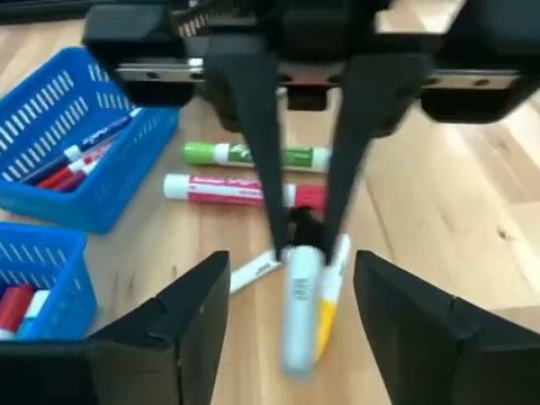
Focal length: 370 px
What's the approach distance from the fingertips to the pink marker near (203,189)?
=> around 148 mm
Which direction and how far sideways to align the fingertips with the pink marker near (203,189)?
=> left 51 mm
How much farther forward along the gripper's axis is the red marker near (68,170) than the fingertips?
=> around 172 mm
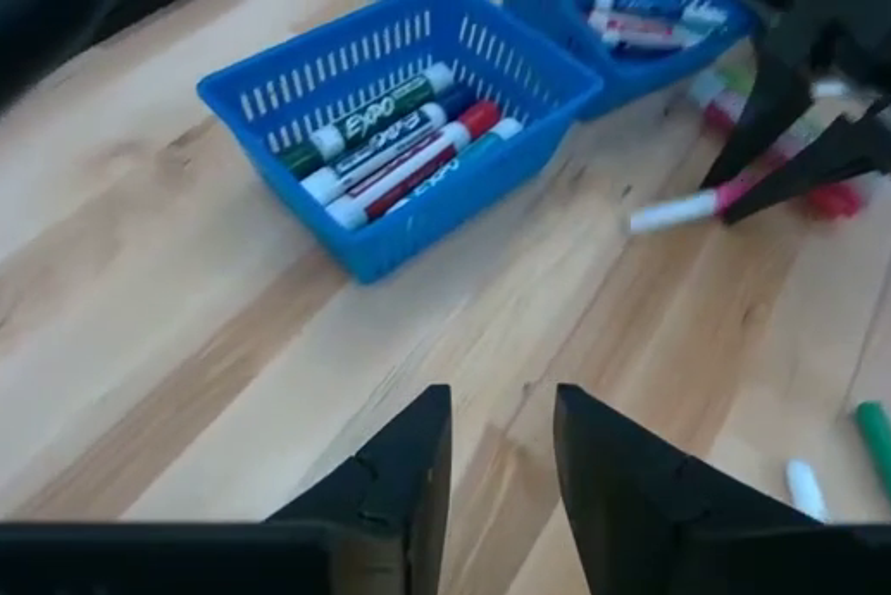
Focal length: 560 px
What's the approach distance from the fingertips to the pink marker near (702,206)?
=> around 205 mm
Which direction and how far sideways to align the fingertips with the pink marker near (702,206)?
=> right 122 mm
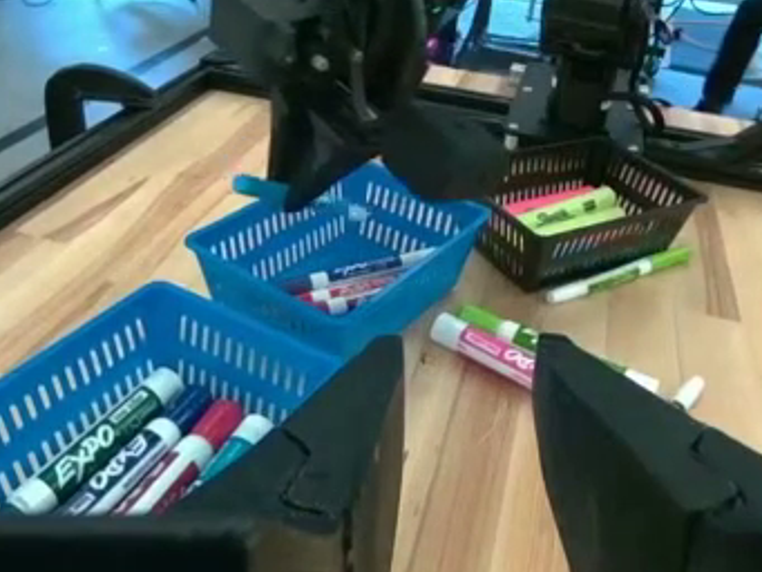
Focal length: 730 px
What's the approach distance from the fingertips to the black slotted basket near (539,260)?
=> around 332 mm
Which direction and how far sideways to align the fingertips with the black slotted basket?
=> right 73 mm
